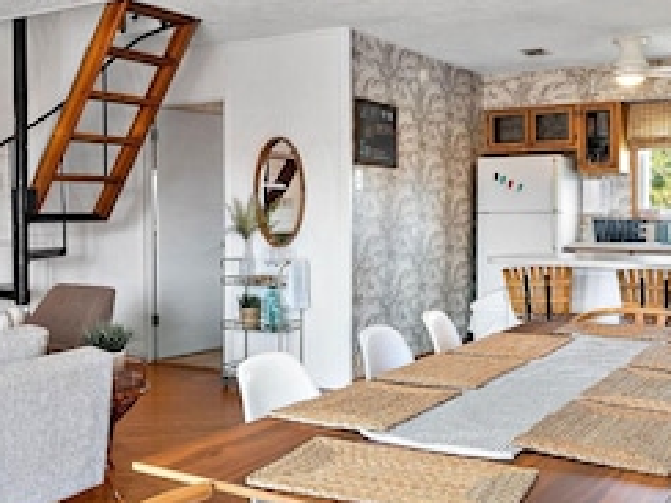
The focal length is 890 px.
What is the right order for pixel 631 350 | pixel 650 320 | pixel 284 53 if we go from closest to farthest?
1. pixel 631 350
2. pixel 650 320
3. pixel 284 53

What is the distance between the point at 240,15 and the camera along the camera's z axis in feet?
17.4

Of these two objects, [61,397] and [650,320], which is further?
[650,320]

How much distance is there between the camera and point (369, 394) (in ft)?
8.14

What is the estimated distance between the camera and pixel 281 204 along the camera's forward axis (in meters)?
6.15

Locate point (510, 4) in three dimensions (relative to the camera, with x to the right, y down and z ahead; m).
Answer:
(1.01, -1.44, 5.07)

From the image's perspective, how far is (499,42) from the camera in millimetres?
6278

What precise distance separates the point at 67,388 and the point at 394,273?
3.47 meters

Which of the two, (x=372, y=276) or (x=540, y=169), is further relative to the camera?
(x=540, y=169)

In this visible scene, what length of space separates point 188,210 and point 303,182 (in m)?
1.72

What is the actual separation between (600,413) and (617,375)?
46 centimetres

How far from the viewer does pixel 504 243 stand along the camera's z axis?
741 cm

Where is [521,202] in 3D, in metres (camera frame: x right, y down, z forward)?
(1.52, -0.42, 7.32)

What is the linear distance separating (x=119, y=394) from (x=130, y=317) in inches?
128

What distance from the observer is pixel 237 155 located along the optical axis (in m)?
6.30

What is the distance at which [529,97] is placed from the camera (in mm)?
7733

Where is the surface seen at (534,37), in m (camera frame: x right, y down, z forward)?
(1.37, -1.49, 6.06)

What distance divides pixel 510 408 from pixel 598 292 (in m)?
3.12

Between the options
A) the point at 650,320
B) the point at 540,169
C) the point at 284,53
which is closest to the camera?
the point at 650,320

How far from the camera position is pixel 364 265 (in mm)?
6034

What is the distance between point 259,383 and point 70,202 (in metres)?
4.85

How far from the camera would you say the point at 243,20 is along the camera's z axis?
17.9ft

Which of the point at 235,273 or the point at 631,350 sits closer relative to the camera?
the point at 631,350
